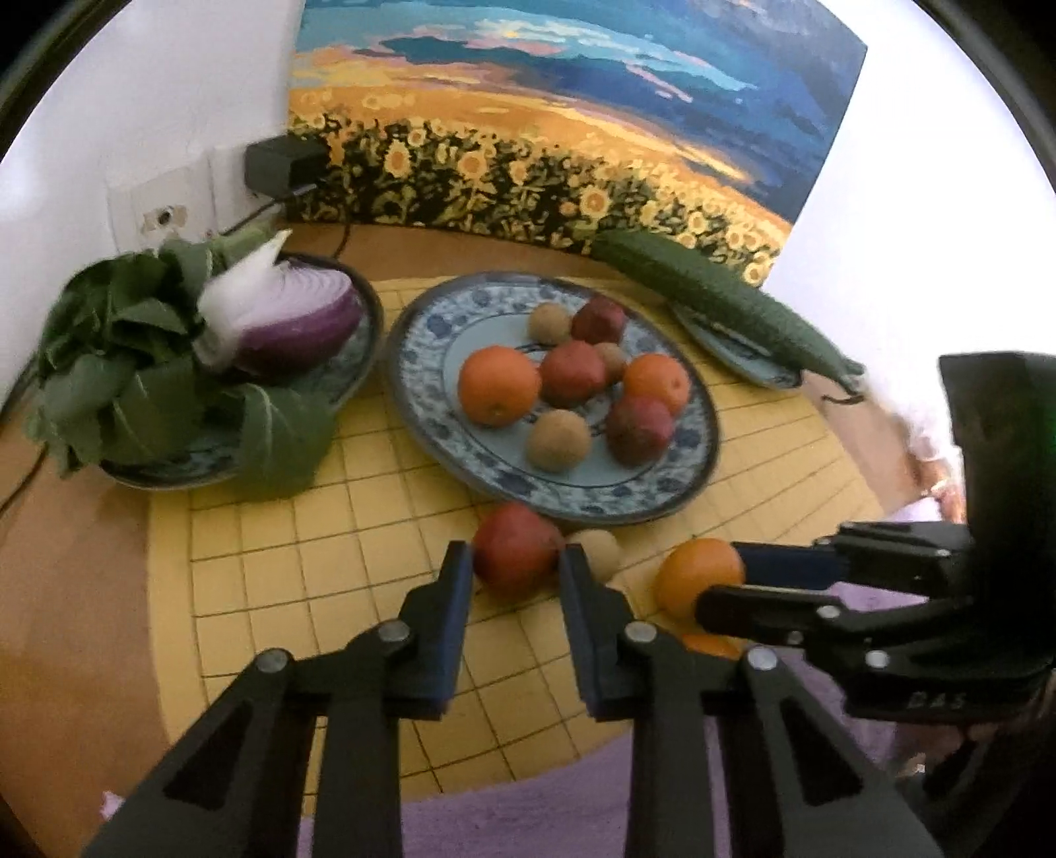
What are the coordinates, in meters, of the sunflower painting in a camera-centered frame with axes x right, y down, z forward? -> [0.034, -0.262, 0.247]
